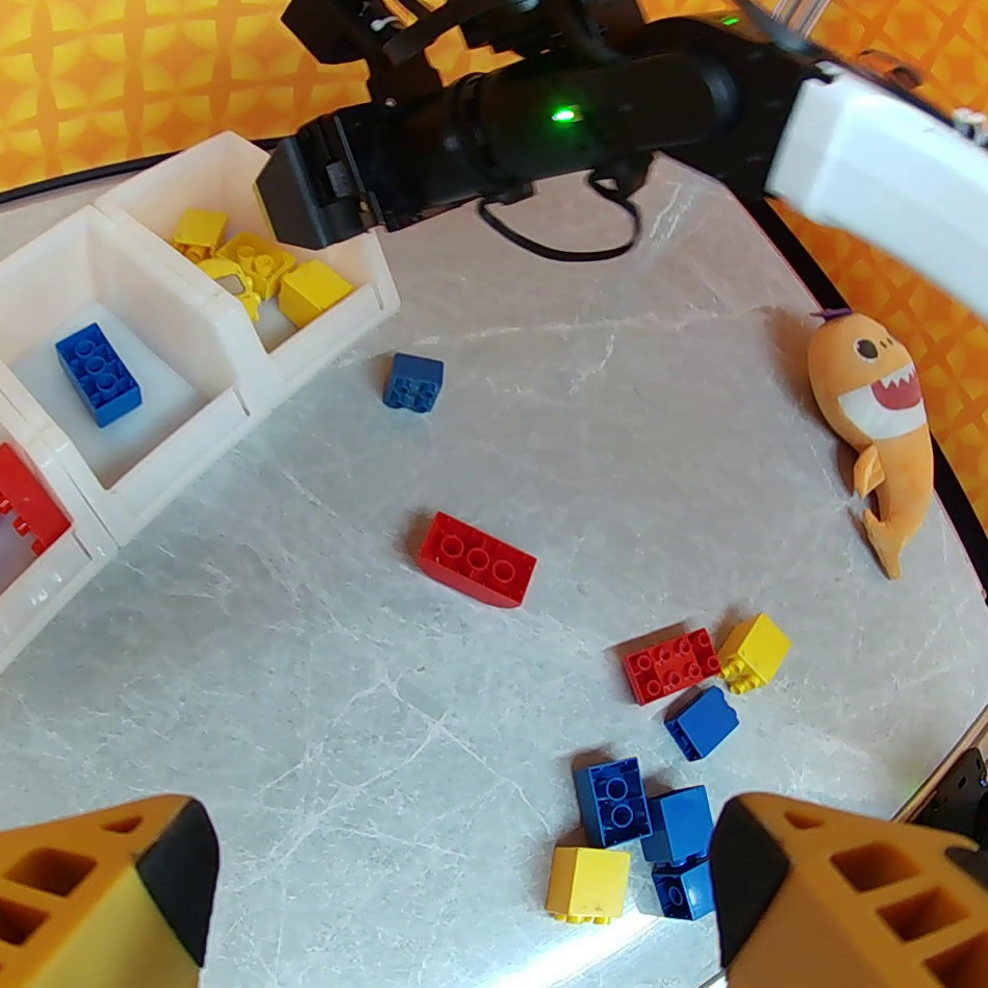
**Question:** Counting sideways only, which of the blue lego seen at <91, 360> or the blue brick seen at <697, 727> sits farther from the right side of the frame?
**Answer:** the blue lego

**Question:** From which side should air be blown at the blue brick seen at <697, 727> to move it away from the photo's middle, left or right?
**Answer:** left

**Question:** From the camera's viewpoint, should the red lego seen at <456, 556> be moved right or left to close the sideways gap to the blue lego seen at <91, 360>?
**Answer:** left

